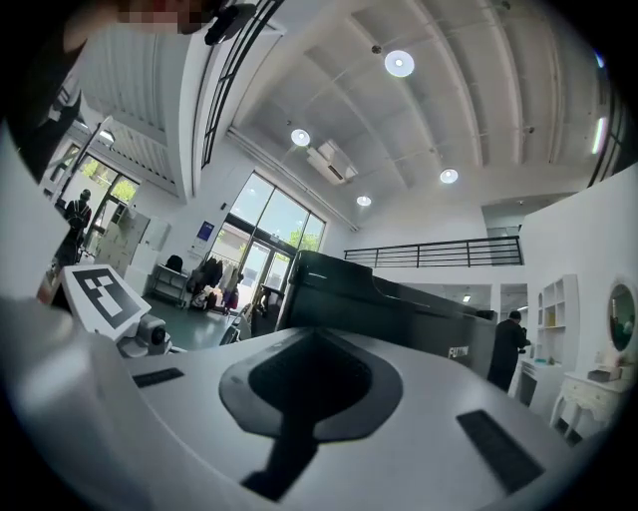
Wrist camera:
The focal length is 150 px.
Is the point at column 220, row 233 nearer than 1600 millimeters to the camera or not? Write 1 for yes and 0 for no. 0
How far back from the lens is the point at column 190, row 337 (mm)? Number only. 1938
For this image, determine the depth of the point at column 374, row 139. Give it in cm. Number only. 366.2
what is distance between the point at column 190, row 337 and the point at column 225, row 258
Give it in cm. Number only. 231.8
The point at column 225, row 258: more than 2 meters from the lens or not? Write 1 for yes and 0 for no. 1
